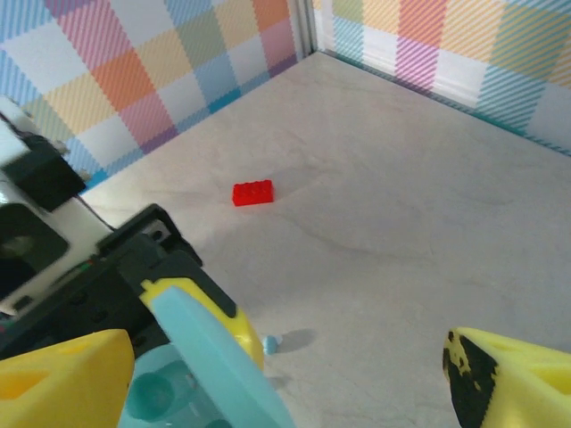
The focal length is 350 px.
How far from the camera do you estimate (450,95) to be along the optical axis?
62.4 centimetres

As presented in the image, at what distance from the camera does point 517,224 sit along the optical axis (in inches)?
17.73

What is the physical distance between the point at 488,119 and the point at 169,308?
64.9 cm

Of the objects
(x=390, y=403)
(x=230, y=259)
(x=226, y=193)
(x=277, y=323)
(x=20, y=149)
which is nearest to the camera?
(x=20, y=149)

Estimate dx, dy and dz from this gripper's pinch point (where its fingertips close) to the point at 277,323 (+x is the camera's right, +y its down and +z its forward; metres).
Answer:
(-0.007, 0.098, 0.340)

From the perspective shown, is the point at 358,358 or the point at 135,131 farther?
the point at 135,131

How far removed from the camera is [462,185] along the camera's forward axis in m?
0.505

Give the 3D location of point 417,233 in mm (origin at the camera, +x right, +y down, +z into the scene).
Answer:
(184, 24, 470)

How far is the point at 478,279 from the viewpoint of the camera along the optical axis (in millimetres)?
416

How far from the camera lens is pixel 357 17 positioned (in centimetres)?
69.1

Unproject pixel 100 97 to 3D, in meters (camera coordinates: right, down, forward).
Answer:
(-0.334, -0.217, 0.642)

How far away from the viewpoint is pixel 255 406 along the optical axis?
0.082 m

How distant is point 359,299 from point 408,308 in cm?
5.7

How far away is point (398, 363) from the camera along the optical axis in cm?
37.8

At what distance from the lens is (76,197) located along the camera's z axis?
0.140 metres

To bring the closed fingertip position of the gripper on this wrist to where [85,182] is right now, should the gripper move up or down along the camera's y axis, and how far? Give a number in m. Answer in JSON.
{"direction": "up", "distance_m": 0.047}

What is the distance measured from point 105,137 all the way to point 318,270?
1.668 feet

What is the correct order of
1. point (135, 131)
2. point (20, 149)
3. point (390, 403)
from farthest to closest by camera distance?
point (135, 131)
point (390, 403)
point (20, 149)

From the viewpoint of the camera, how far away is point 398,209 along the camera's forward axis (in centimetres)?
50.0

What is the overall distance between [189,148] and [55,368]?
64.8cm

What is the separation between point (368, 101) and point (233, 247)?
38.4cm

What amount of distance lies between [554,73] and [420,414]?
0.473m

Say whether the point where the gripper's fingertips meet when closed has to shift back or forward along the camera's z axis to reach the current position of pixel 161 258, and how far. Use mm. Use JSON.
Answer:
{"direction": "forward", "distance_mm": 55}

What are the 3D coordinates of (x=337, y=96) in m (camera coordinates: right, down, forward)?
(0.111, -0.234, 0.691)

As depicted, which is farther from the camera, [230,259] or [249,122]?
[249,122]

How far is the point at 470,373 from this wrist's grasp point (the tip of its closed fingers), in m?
0.044

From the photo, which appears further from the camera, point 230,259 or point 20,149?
point 230,259
